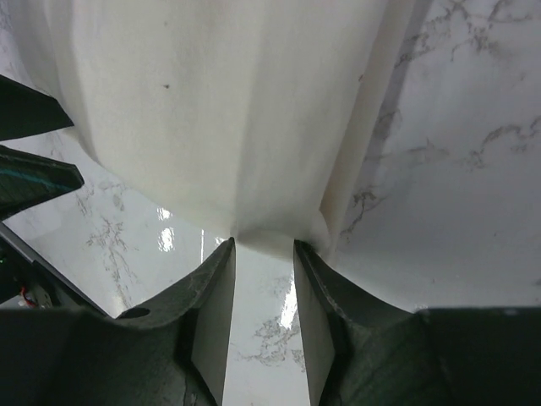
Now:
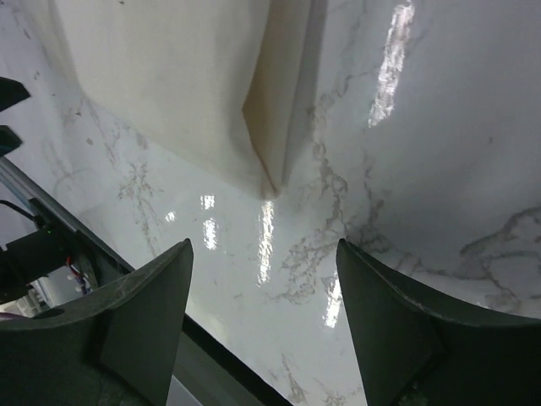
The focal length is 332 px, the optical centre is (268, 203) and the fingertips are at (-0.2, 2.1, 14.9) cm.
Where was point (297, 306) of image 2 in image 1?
[267, 367]
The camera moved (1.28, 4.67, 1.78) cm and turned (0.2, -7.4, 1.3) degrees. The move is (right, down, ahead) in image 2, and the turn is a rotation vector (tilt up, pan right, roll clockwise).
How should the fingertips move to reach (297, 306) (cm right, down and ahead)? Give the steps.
In image 1: (267, 367)
Lens distortion: small
With the camera's turn undone = (267, 367) rotated by (-0.2, 7.4, -1.3) degrees = (314, 369)
Disparity in y = 369 − 306 = 63 px
Pixels from centre = 369 − 203 = 166 px
Depth = (focal length × move down − pixels from centre × move ahead) / disparity = (332 × 4.67 − 166 × 1.78) / 63 = (1550.44 − 295.48) / 63 = 1254.96 / 63 = 19.9 cm
Right of the camera = (x − centre x) × depth / focal length = (297 − 268) × 19.9 / 332 = 1.7 cm
Down from the camera = (y − centre y) × depth / focal length = (306 − 203) × 19.9 / 332 = 6.2 cm
Offset = (right, down, depth) − fingertips = (1.7, 6.2, 19.9) − (-0.2, 2.1, 14.9) = (1.9, 4.1, 5.0) cm
Between the fingers? no
